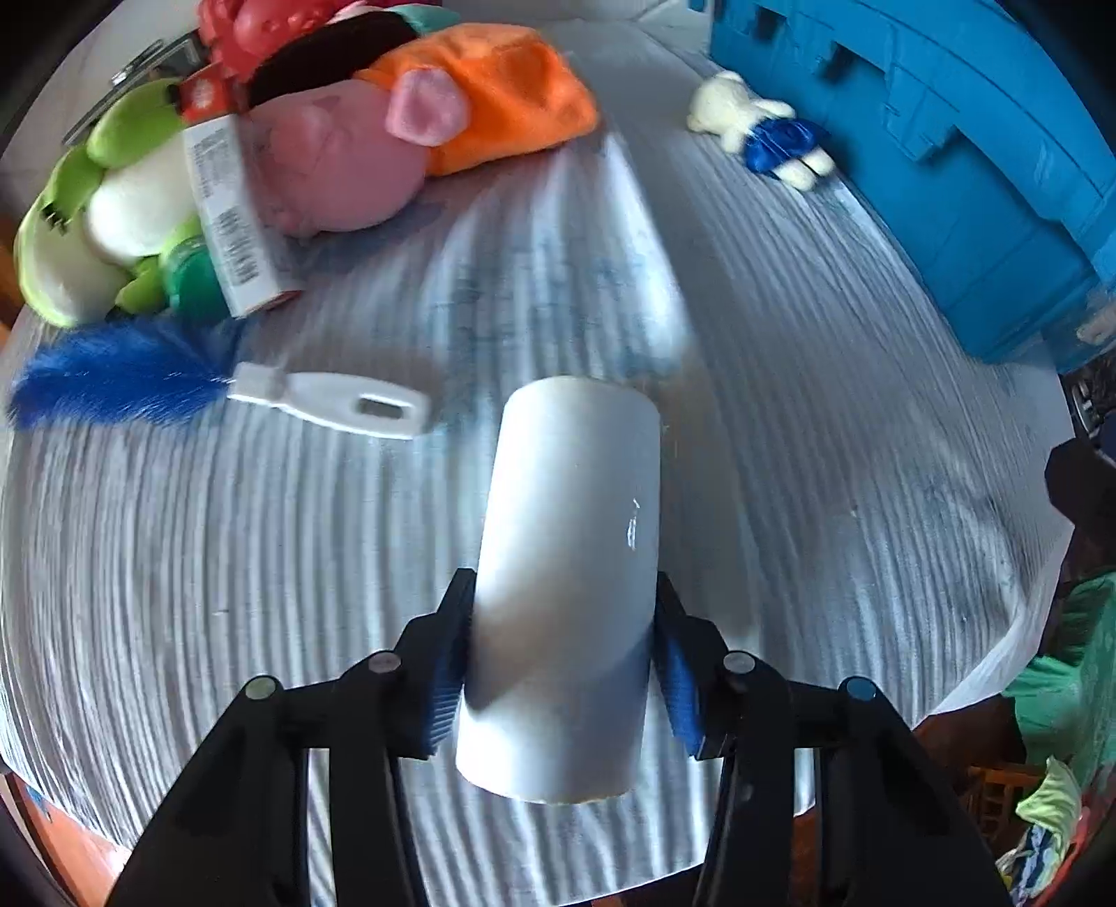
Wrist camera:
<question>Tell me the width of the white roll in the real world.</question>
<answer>4.1 centimetres</answer>
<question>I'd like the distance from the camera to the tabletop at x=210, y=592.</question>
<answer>12.3 centimetres</answer>
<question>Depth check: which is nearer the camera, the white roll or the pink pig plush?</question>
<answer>the white roll</answer>
